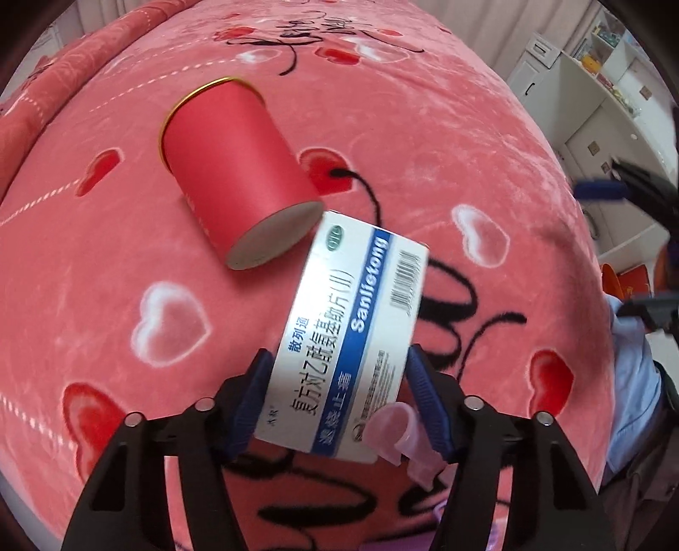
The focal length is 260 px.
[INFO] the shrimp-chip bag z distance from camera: not in the image
